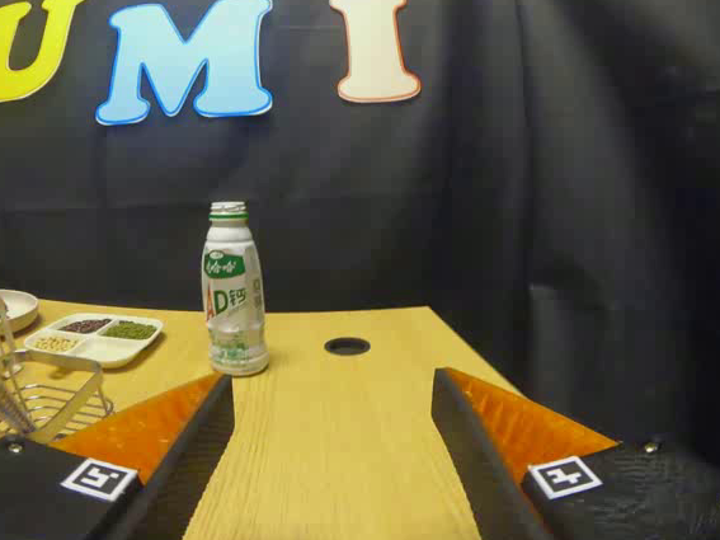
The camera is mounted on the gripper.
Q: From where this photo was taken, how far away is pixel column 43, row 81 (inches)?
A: 22.8
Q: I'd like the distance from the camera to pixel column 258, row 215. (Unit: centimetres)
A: 71.5
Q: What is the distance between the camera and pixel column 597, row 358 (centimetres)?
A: 61.0
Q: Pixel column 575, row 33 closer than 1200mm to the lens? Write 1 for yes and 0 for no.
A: 1
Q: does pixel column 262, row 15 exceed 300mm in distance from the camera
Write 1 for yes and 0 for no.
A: 1
